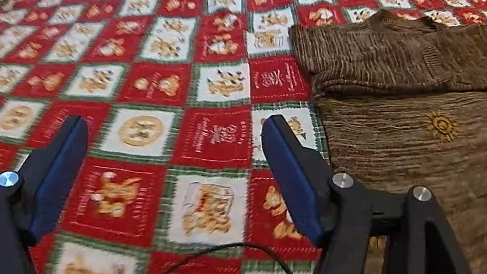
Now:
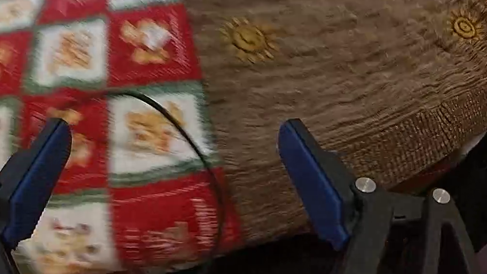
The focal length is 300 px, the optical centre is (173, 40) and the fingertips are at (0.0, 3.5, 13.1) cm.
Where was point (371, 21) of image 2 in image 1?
[484, 201]
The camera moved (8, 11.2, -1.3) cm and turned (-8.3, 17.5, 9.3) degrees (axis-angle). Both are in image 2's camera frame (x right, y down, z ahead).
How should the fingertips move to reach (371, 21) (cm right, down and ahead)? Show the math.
Same point in image 1: (484, 201)
Lens distortion: too large to triangulate
Depth ≈ 26.6 cm
Right of the camera ≈ 21.0 cm
Down from the camera ≈ -2.0 cm
Offset = (right, down, depth) − fingertips = (21.0, -2.0, 26.6) − (0.0, 3.5, 13.1) = (21.0, -5.5, 13.5) cm
Would closing now pinch that exact spot? no
